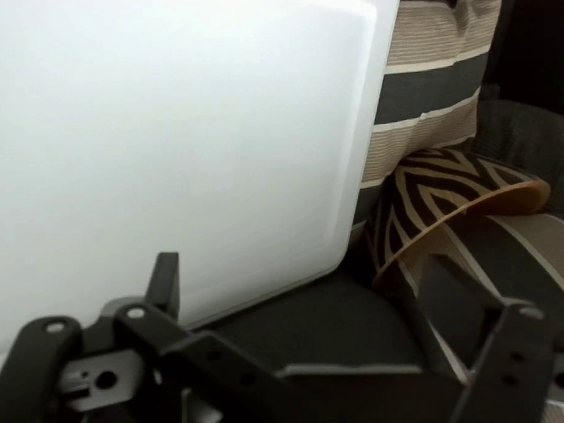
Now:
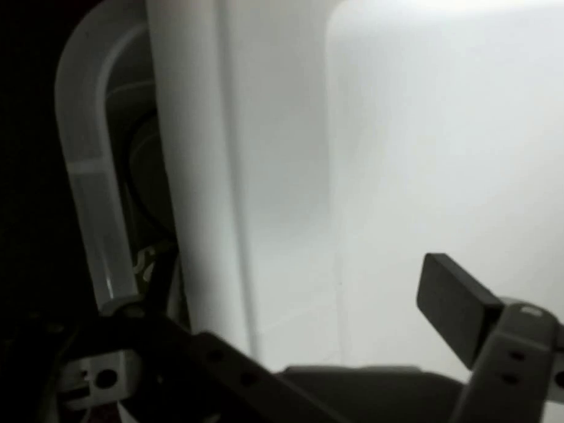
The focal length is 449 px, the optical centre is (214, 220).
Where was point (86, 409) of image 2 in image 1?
on the gripper
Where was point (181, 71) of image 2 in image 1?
out of view
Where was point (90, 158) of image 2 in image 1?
out of view
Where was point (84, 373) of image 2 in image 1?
on the gripper
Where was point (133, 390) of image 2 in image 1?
on the gripper
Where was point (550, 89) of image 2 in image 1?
[149, 32]
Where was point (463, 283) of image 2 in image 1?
on the gripper
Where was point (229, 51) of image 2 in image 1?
out of view
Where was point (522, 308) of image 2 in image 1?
on the gripper
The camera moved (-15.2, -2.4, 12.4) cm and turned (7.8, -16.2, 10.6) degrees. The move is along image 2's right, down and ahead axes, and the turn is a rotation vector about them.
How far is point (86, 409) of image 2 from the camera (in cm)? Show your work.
Match in image 1: it moves with the camera, so can't triangulate
Depth ≈ 11.2 cm
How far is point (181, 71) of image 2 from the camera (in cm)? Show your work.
Match in image 1: out of view, so can't triangulate
Depth ≈ 13.5 cm
